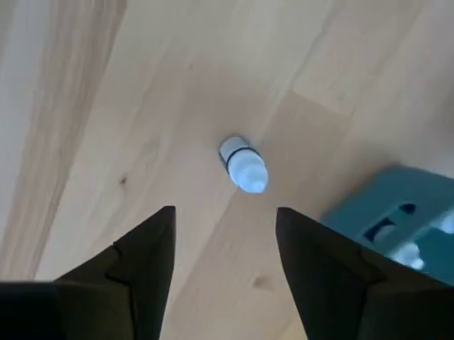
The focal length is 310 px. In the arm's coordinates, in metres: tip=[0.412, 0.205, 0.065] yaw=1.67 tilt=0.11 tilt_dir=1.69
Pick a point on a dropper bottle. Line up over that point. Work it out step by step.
Dropper bottle: at (242, 165)
Where the gripper would land: (205, 156)
Gap right in the picture ≈ 0.013 m
Gap up in the picture ≈ 0.007 m (measured in the arm's xy plane; from this camera angle, the point appears below the landing spot)
Picture right, in the arm's axes = (cos(yaw), sin(yaw)) = (cos(1.67), sin(1.67)) = (-0.099, 0.995)
Picture up, in the arm's axes = (-sin(yaw), cos(yaw)) = (-0.995, -0.099)
Move = gap right * picture right + gap up * picture up = 0.013 * (-0.099, 0.995) + 0.007 * (-0.995, -0.099) = (-0.008, 0.012) m
Target = tip + move = (0.412, 0.205) + (-0.008, 0.012) = (0.404, 0.217) m
Length of the move = sqrt((-0.008)^2 + 0.012^2) = 0.014 m
Lined up to begin with (within 0.02 m)? 0.014 < 0.02, so yes
